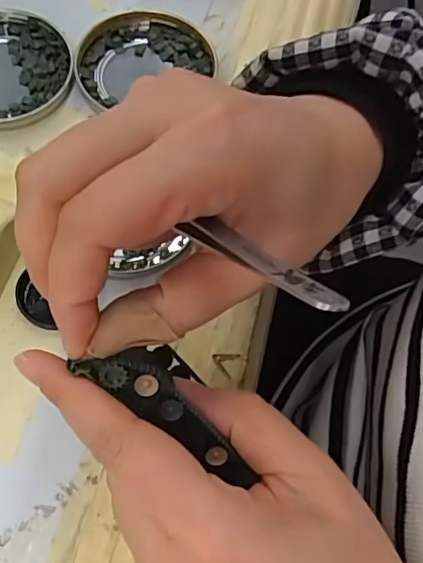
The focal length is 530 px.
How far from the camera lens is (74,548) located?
209 mm

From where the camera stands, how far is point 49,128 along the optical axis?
0.295m

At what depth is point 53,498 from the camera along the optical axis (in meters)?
0.216

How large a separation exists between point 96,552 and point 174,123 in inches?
6.79

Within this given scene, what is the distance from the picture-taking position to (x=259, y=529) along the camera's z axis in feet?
0.466

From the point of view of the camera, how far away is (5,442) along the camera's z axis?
0.221m

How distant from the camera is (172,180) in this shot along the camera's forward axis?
0.450 ft

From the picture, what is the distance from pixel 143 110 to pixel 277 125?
0.119 feet

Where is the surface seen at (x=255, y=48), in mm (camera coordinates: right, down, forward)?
(22, -135, 338)

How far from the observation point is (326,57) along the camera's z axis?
212 mm

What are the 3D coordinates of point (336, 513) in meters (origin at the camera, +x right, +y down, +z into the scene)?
(0.037, 0.072, 0.164)

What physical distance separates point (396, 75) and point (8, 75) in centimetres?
21.3

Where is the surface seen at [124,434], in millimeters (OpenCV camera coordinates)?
(-26, 45, 150)

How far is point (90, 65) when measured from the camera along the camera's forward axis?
316 mm

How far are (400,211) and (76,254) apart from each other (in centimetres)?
12.8

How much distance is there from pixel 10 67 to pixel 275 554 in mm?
295

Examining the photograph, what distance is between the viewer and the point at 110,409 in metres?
0.155

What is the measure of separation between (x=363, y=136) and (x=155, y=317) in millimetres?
98
